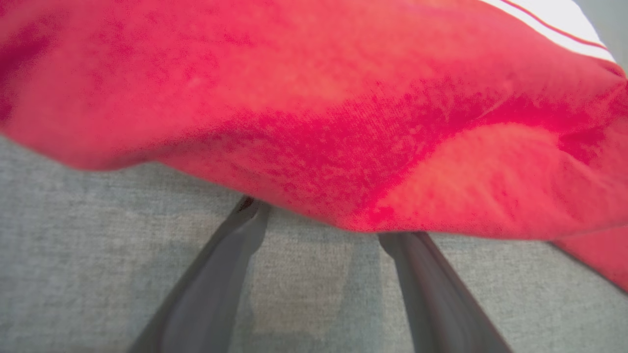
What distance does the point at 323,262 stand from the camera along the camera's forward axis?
0.095 metres

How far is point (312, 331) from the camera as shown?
0.086 m

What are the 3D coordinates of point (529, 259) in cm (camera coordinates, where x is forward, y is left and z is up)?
(12.0, -11.3, -4.8)

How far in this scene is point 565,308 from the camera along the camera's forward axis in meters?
0.118

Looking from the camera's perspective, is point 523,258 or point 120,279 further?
point 523,258

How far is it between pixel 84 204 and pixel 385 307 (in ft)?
0.384

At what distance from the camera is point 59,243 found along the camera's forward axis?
0.235ft

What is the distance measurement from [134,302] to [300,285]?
5.5 cm

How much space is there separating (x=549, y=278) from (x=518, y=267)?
21 mm

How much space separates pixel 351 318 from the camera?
0.092m

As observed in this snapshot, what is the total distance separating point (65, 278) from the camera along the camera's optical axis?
70 mm

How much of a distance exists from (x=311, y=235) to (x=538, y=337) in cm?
12.6

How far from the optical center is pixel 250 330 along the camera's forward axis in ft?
0.269

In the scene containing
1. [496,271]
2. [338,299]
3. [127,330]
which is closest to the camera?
[127,330]

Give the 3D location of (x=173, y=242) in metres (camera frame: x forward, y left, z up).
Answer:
(0.082, 0.049, -0.026)

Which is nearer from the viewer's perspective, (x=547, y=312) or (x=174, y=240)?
(x=174, y=240)

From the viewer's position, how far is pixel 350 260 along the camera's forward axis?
0.098 m

